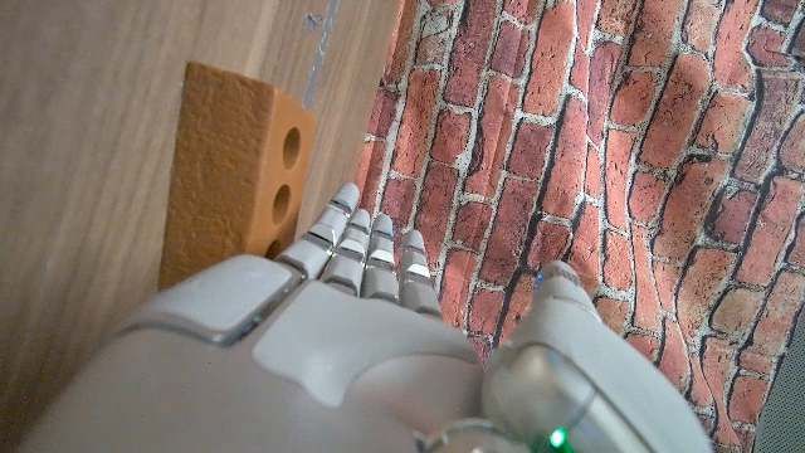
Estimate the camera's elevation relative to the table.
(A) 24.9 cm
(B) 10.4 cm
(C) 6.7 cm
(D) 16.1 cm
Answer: B
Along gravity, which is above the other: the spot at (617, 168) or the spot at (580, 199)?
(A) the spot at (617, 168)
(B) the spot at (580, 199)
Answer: A
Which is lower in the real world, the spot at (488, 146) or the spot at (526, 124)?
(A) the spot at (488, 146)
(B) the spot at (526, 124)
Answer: A
